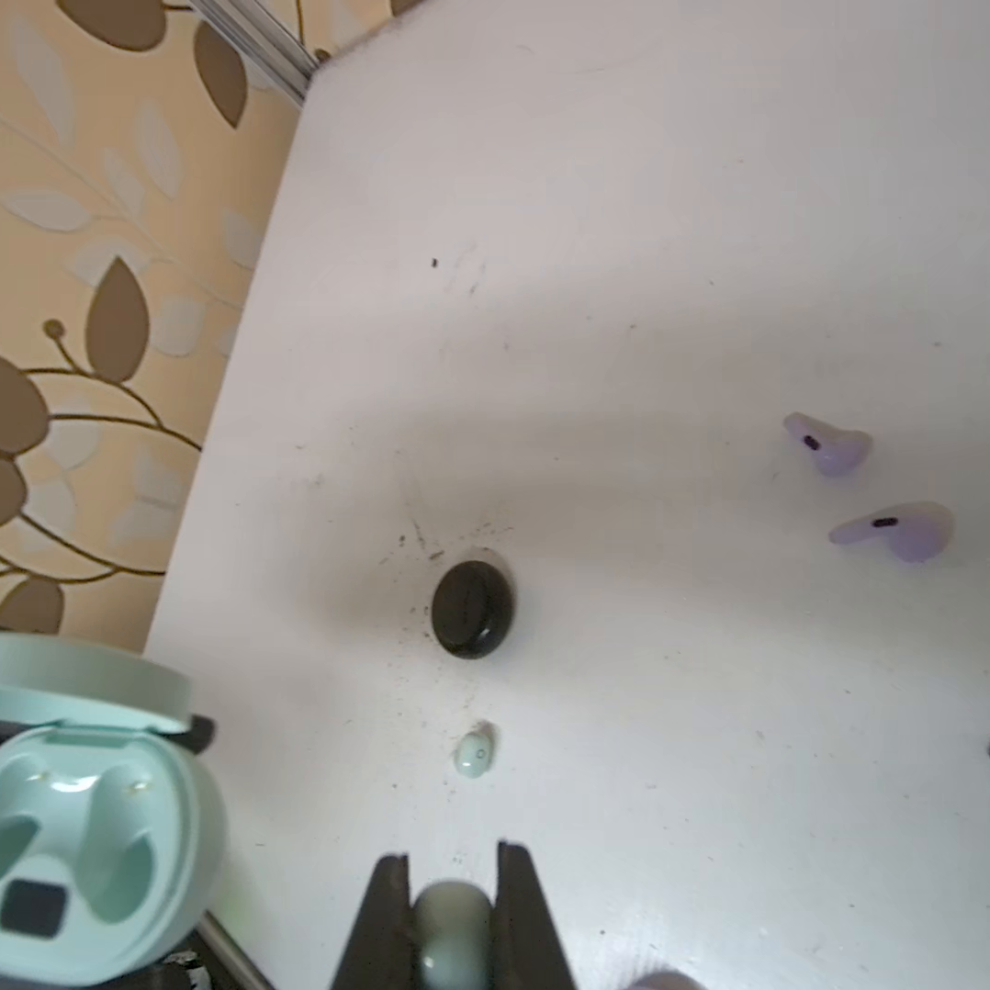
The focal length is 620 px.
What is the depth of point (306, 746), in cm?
40.7
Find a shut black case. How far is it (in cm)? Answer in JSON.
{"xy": [472, 612], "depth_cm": 31.9}
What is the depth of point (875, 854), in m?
0.209
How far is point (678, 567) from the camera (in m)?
0.276
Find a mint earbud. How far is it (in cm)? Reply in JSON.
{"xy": [452, 962], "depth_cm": 7.7}
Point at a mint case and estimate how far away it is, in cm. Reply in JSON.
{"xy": [80, 838], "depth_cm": 11.5}
